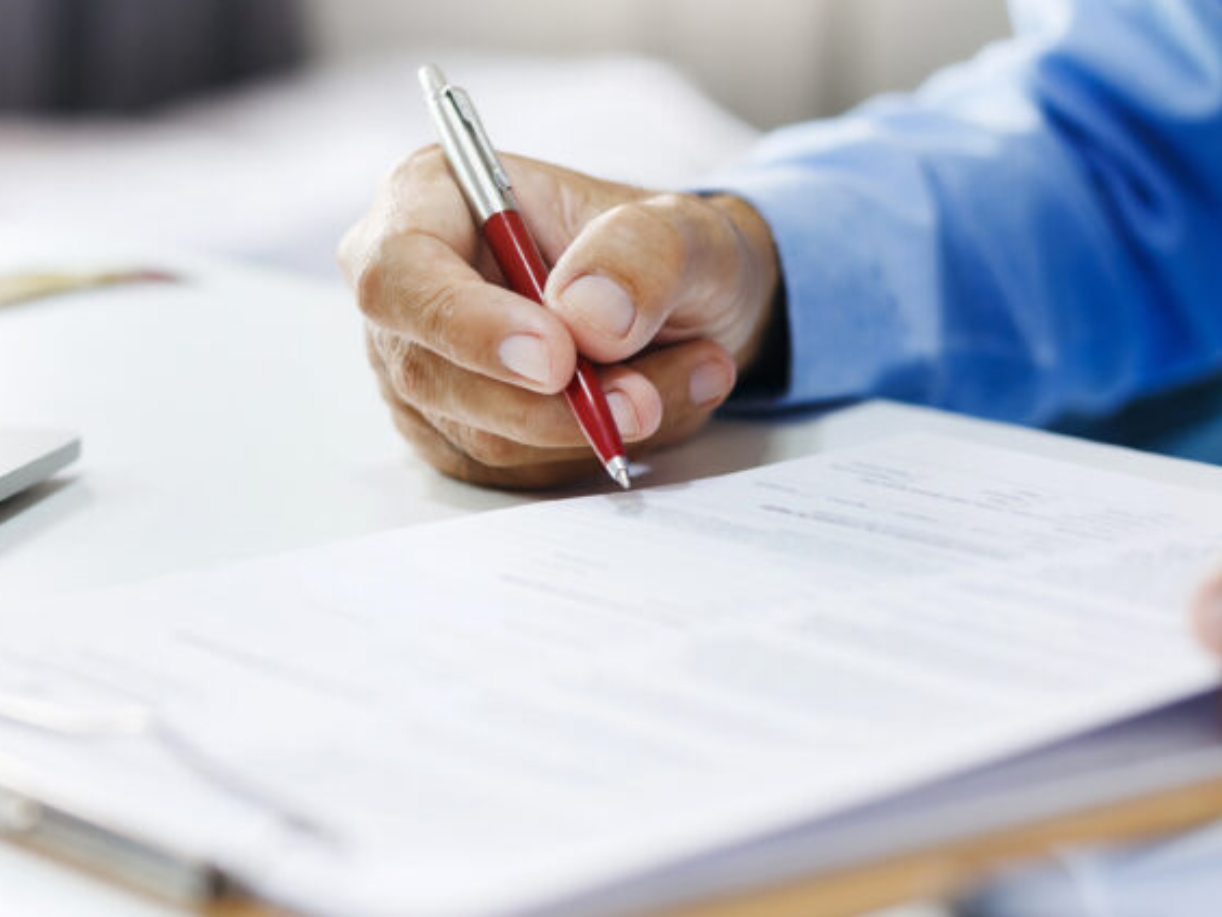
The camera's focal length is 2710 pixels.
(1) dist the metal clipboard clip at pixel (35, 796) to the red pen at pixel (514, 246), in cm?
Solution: 29.9 centimetres
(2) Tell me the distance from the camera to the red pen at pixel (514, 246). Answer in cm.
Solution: 75.8 centimetres
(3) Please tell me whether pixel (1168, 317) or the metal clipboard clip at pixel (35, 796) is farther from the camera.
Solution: pixel (1168, 317)
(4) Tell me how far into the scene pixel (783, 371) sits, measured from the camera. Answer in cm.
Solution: 81.4 centimetres
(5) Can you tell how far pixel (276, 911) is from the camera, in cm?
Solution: 49.6 centimetres
